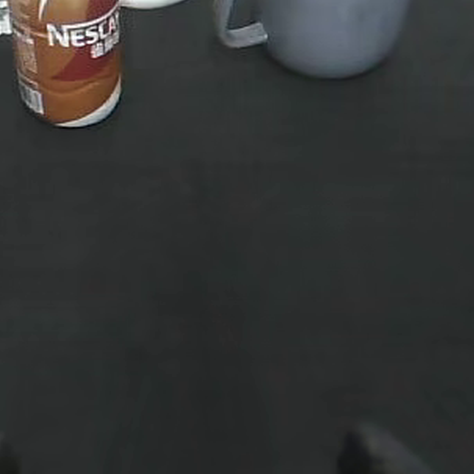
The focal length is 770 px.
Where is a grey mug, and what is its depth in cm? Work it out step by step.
Position in the image: (321, 19)
Endpoints: (216, 29), (401, 29)
Size in the image = 401 - 216 = 185 px
Actual size ≈ 9.7 cm
Depth = focal length × actual size / size in the image = 770 × 9.7 / 185 = 40.4 cm
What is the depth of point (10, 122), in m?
0.384
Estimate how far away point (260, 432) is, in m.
0.281
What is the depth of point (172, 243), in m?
0.337
